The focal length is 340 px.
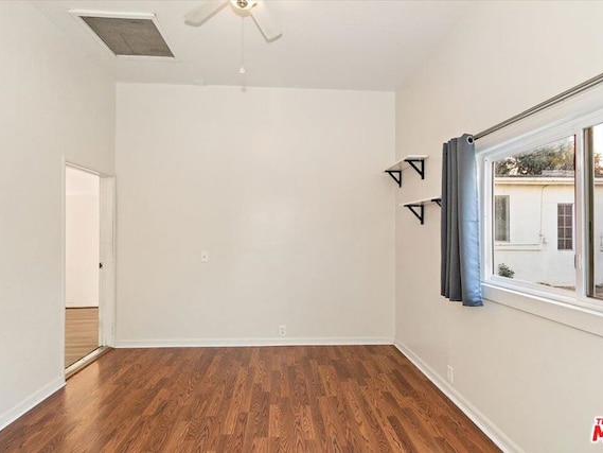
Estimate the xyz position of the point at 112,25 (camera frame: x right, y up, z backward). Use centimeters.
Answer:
(-158, 167, -287)

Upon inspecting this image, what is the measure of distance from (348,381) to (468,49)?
290cm

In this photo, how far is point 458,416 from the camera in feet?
8.20

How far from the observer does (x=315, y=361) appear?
140 inches

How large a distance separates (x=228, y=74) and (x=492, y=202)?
116 inches

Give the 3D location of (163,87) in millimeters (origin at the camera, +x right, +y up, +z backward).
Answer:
(-1628, 1640, -4055)

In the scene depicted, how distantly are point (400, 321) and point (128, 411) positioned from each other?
284 centimetres

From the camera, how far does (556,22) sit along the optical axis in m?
1.74

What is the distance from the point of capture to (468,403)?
250 cm

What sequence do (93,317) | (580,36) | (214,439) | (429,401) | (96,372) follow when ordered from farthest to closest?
(93,317)
(96,372)
(429,401)
(214,439)
(580,36)

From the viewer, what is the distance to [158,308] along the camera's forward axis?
4.00m

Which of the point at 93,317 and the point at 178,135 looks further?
the point at 93,317

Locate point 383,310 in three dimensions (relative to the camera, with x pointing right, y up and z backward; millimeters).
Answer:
(995, -1021, -4171)

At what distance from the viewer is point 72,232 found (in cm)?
609

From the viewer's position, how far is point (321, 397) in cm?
279

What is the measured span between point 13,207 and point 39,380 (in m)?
1.37

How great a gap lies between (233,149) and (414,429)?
331cm

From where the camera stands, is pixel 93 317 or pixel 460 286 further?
pixel 93 317

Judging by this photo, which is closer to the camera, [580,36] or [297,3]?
[580,36]

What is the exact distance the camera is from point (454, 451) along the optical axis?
2111 millimetres

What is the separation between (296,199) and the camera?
4.12 metres

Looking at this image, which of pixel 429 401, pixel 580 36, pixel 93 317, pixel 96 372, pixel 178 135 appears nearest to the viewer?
pixel 580 36

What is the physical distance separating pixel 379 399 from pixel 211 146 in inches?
125
